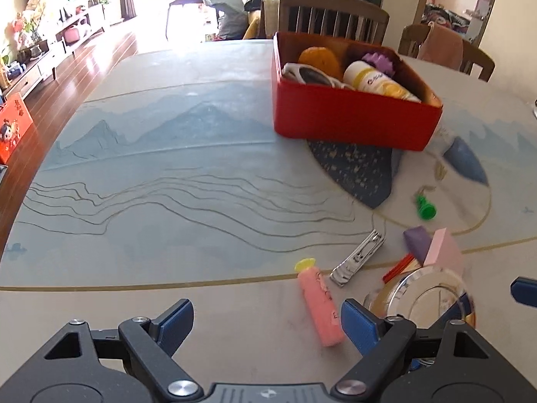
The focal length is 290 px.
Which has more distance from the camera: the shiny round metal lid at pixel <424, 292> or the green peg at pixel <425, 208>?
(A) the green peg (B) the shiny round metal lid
A
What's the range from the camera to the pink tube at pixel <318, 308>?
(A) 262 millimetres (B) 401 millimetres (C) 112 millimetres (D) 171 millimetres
D
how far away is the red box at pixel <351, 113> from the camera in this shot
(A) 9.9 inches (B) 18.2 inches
A
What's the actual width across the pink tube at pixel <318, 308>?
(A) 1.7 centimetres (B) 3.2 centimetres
A
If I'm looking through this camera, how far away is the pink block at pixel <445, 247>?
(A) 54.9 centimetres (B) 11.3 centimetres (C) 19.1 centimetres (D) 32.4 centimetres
C
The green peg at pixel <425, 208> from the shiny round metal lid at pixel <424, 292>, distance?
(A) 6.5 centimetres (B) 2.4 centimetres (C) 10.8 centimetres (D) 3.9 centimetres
C
